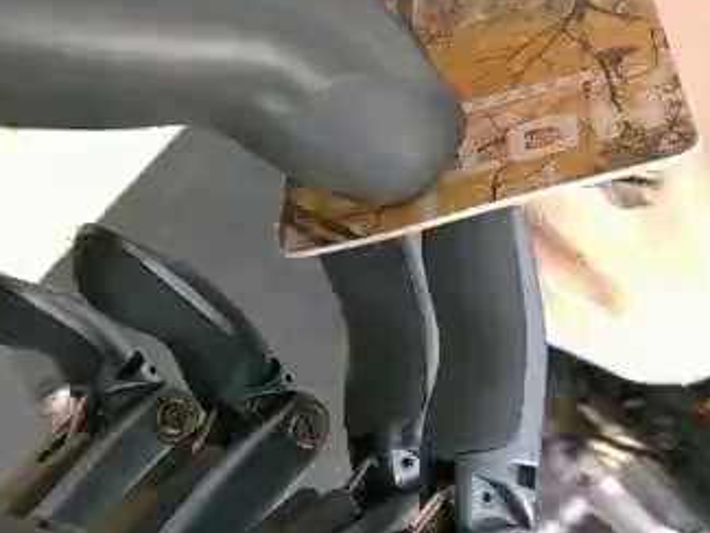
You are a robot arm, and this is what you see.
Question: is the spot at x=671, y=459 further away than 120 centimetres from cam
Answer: yep

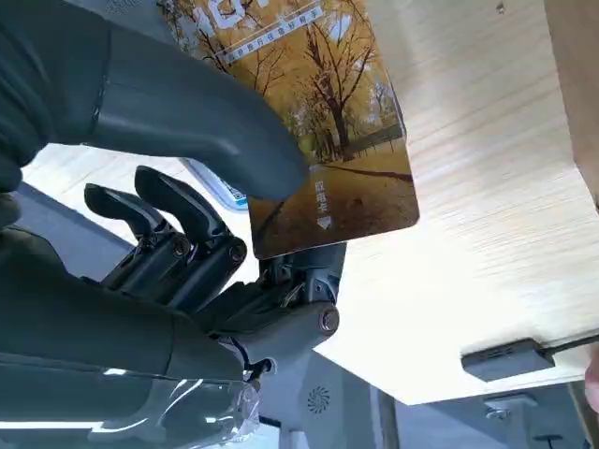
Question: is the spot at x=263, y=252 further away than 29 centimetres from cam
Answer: nope

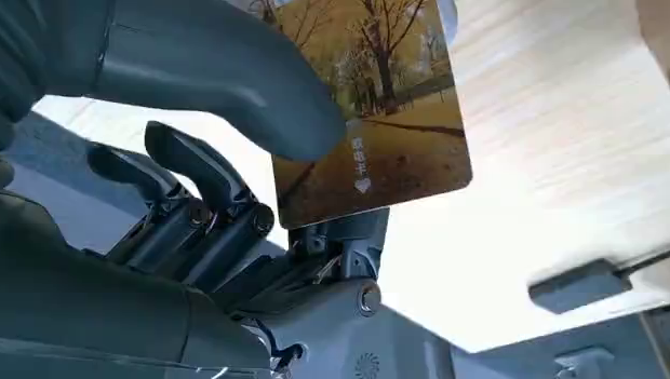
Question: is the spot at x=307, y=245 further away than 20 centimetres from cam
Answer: nope

